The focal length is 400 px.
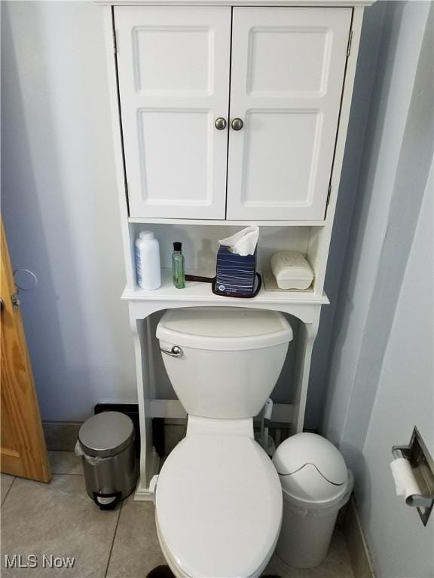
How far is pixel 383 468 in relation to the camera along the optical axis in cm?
120

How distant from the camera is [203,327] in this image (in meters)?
1.31

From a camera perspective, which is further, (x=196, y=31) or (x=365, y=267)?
(x=365, y=267)

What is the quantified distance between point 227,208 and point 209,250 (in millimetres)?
299

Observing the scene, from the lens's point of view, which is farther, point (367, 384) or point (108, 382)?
point (108, 382)

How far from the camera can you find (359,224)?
4.14 feet

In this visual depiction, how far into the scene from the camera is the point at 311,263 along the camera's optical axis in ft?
4.30

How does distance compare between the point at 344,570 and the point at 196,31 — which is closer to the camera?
the point at 196,31

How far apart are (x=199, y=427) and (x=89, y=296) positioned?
64 centimetres

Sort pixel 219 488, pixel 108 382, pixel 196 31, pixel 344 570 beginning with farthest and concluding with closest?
pixel 108 382 → pixel 344 570 → pixel 219 488 → pixel 196 31

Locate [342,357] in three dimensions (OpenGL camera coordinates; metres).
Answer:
(0.44, -0.24, -1.40)

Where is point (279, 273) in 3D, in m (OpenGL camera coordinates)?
(0.20, 0.05, -1.25)

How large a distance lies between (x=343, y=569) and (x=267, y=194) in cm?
131

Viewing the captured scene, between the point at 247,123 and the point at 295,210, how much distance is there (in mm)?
270

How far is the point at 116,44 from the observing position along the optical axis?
3.20 feet

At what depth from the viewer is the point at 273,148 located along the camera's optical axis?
3.48 ft

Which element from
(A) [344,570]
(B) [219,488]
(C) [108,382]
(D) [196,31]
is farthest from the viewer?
(C) [108,382]

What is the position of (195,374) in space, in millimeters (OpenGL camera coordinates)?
(-71, -282, -1312)

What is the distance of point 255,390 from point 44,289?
2.88 ft

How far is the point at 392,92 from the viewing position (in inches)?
40.5

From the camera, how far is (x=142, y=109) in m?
1.03

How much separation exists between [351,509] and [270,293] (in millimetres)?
853

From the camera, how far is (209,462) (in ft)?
3.96
